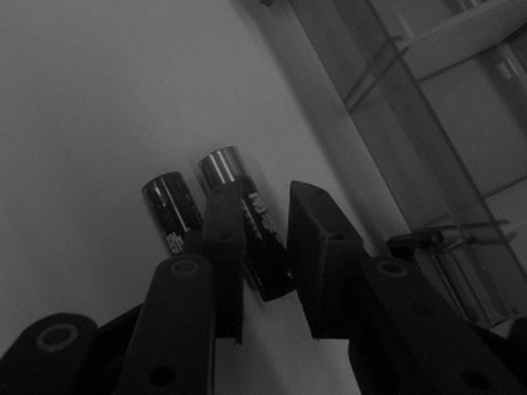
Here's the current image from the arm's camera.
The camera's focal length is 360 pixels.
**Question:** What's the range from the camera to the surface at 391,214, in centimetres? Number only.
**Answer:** 12.6

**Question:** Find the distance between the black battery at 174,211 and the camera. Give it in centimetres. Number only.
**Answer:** 10.8

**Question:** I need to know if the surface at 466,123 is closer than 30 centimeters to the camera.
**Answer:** yep

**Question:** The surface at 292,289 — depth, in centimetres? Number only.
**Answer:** 9.5

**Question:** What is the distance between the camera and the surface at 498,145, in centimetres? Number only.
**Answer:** 13.2

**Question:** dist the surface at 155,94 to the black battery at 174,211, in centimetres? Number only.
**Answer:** 4.7

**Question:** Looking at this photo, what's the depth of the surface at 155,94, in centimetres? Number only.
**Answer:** 12.7

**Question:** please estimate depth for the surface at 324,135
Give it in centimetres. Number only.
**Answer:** 12.9

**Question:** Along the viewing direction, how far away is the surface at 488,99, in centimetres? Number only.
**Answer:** 13.3

